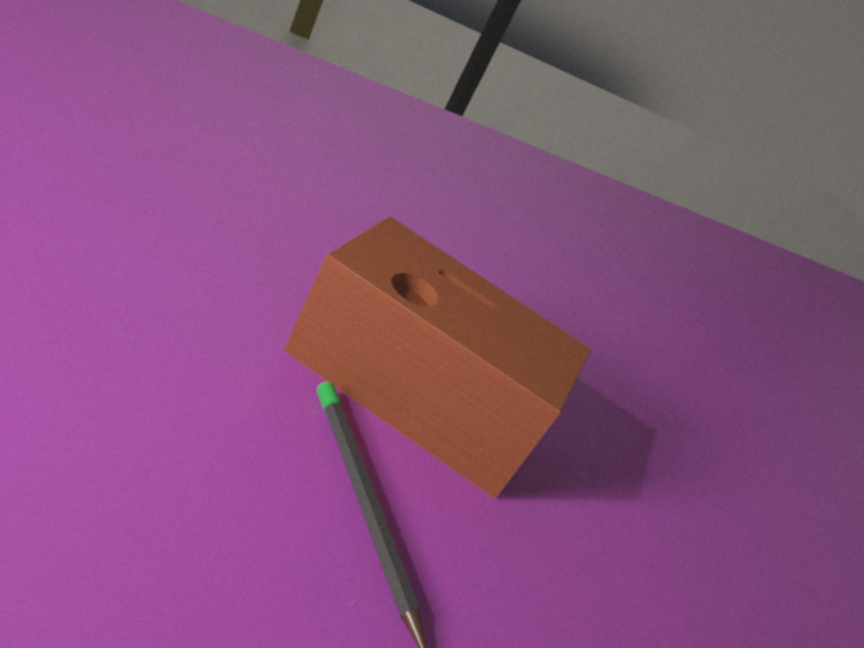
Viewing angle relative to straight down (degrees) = 59
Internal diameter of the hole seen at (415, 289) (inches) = 0.9
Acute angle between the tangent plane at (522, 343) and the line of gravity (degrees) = 90
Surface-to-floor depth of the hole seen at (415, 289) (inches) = 0.3
